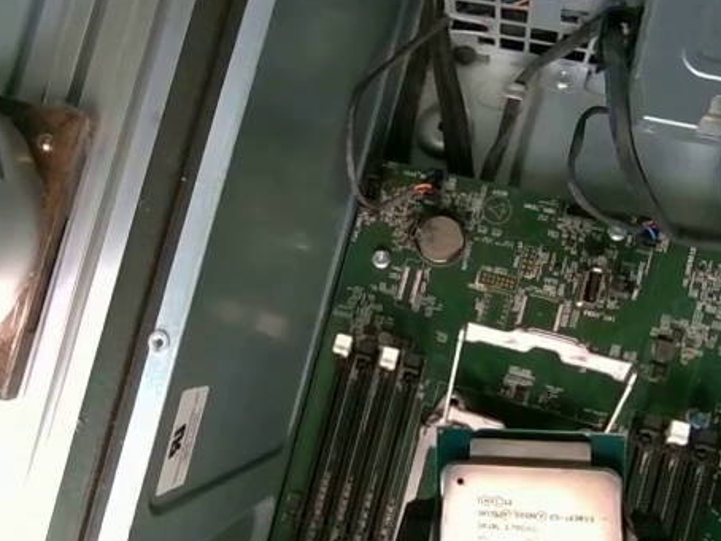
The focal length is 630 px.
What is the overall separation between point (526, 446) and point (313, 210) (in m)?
0.12

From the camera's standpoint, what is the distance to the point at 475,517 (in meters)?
0.15

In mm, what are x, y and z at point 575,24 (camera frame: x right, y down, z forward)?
(84, -97, 246)

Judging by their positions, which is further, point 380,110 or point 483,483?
point 380,110

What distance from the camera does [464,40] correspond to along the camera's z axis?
284 mm

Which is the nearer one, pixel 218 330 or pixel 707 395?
pixel 218 330

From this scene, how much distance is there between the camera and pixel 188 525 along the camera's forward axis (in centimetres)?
19.4

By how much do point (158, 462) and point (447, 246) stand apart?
15.2 cm

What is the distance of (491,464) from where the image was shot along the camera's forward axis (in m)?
0.15

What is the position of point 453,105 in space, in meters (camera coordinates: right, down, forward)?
(0.042, -0.075, 0.288)

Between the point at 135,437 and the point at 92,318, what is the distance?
217 millimetres

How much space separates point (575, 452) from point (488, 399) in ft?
0.36

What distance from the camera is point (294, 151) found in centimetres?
20.4

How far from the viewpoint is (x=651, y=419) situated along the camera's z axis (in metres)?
0.25

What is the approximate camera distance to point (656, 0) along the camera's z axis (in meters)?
0.19

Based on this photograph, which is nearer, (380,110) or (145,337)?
(145,337)

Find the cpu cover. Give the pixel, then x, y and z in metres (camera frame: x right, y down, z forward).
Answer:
(537,345), at (0.074, 0.031, 0.263)

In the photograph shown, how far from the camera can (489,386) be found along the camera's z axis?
26.5 cm
